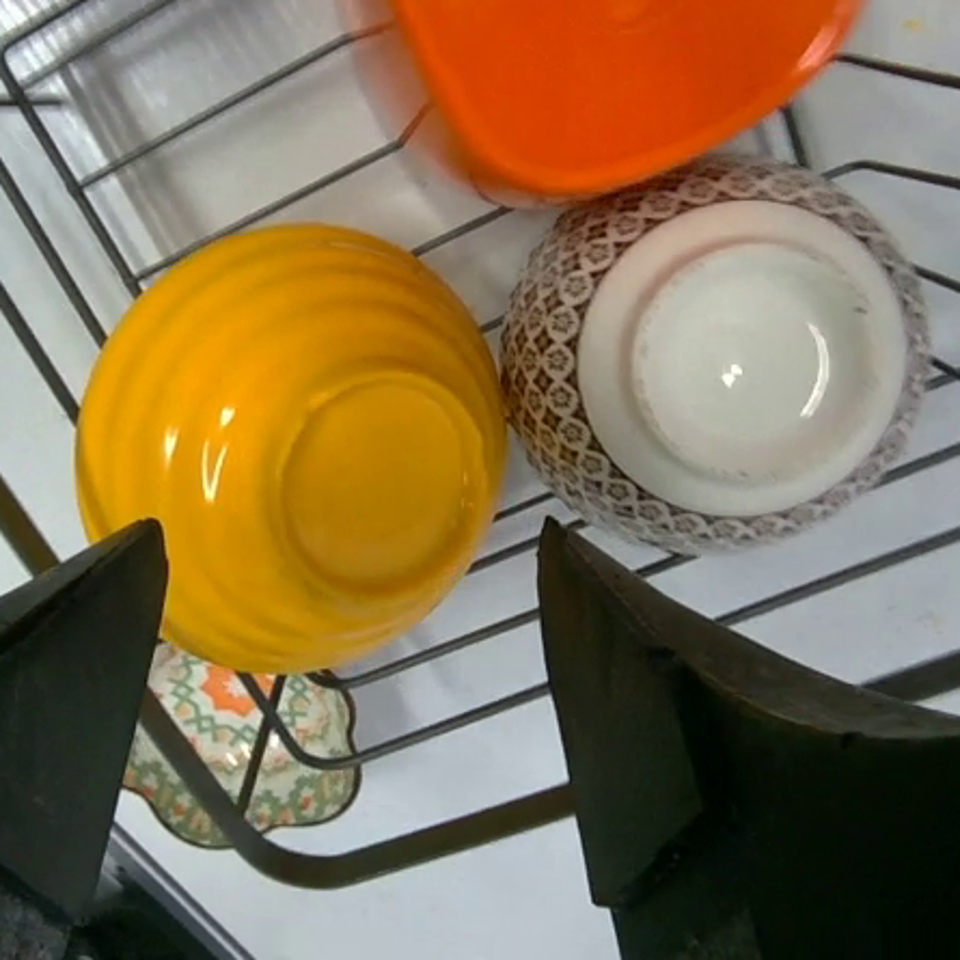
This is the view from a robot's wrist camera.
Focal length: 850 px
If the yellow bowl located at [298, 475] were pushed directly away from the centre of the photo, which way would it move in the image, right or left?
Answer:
Left
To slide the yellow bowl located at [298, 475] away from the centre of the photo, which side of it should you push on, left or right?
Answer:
Right
